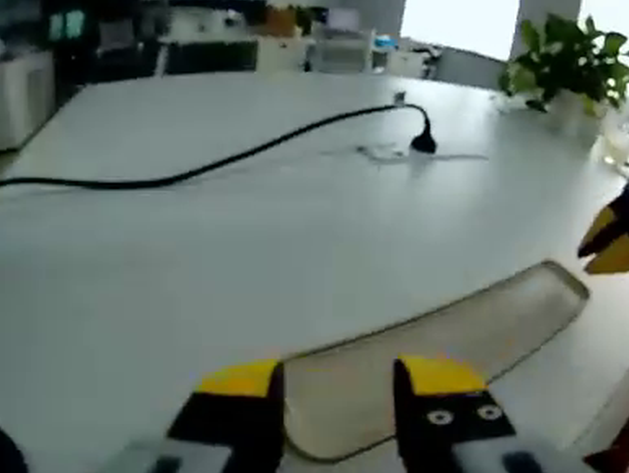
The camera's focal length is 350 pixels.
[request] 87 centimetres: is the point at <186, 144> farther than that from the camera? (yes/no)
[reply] No
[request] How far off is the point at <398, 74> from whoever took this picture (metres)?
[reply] Roughly 2.822 metres
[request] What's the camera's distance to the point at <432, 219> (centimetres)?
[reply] Roughly 28.5 centimetres
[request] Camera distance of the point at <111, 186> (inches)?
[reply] Roughly 10.8 inches
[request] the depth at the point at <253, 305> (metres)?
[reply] Roughly 0.187 metres
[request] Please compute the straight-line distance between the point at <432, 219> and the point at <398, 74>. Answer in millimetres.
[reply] Roughly 3006 millimetres
